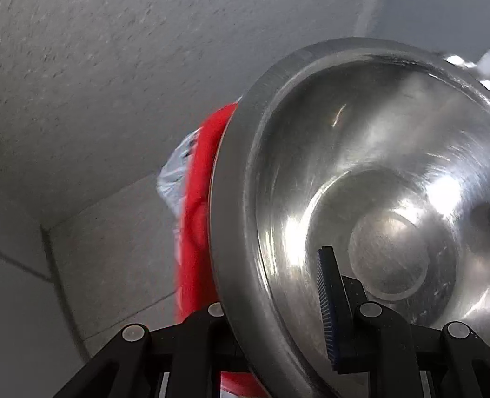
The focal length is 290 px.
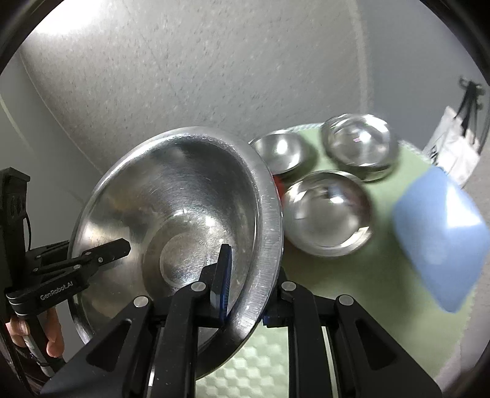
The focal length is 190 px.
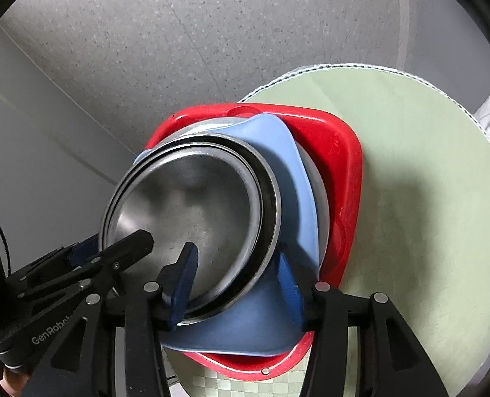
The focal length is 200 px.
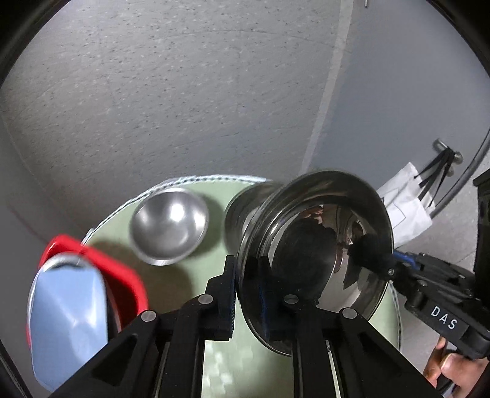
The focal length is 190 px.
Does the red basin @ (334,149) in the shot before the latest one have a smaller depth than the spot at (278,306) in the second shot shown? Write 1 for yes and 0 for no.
0
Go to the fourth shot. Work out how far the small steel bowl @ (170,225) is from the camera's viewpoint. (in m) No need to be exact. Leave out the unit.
0.3
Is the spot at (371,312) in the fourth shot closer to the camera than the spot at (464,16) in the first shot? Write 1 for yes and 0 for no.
1
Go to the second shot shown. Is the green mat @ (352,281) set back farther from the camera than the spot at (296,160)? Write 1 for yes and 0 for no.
0
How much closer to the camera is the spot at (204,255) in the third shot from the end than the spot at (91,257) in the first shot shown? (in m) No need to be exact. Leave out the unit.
1.1
